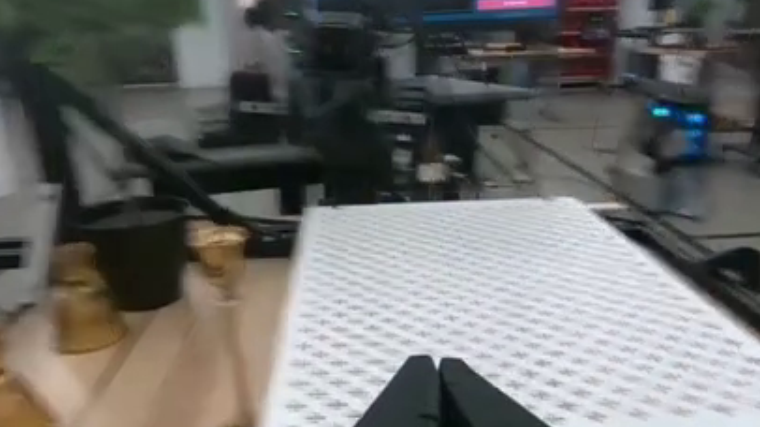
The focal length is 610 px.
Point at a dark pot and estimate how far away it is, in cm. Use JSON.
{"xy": [135, 229], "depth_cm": 59.4}
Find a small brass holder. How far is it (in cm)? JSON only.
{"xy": [88, 323], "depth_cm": 56.3}
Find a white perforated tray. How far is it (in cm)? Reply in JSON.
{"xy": [500, 283], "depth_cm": 33.3}
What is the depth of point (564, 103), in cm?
464.4
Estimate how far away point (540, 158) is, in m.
4.052
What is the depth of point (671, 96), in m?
3.927
